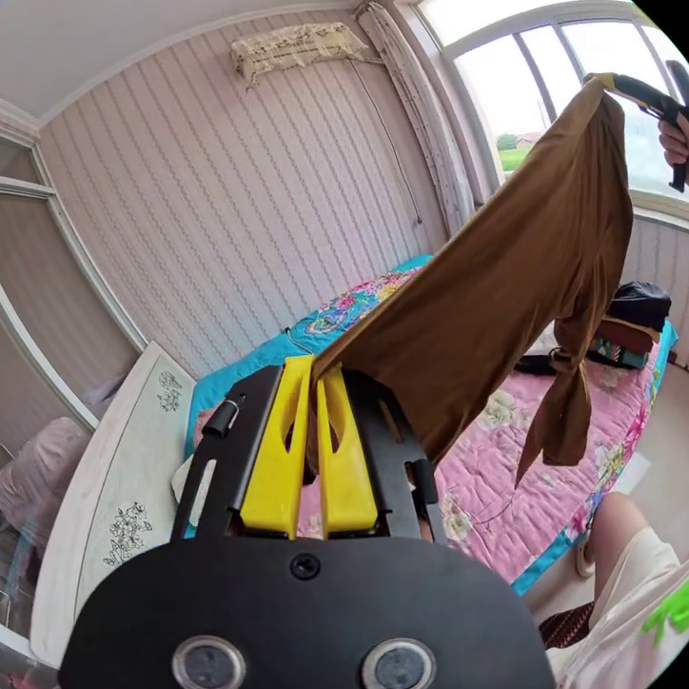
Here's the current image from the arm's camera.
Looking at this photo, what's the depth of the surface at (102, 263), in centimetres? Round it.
about 128cm
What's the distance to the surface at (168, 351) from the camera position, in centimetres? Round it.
about 170cm
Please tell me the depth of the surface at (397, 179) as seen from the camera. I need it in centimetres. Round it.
about 194cm
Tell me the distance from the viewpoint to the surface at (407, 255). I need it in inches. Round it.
about 88in
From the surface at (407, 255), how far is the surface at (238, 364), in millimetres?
about 1652mm
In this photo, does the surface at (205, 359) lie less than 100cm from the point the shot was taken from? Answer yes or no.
no
